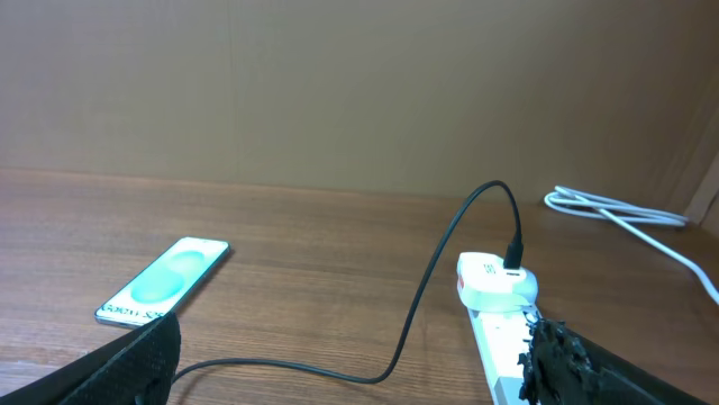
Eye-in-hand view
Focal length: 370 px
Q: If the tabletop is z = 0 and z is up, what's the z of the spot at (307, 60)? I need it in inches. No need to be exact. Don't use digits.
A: eight inches
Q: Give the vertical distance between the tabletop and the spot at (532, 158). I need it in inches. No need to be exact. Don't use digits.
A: three inches
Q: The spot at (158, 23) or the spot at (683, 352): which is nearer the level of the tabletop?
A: the spot at (683, 352)
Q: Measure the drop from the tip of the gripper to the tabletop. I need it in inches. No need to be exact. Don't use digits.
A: seven inches
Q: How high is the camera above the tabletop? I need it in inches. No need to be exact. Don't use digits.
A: ten inches
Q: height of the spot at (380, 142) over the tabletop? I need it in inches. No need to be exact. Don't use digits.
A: three inches
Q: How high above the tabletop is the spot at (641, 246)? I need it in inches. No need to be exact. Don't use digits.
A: zero inches
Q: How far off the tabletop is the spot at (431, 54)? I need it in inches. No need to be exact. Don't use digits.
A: nine inches
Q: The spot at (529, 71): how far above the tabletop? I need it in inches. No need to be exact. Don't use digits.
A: eight inches
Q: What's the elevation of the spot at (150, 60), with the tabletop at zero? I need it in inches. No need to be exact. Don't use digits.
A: eight inches
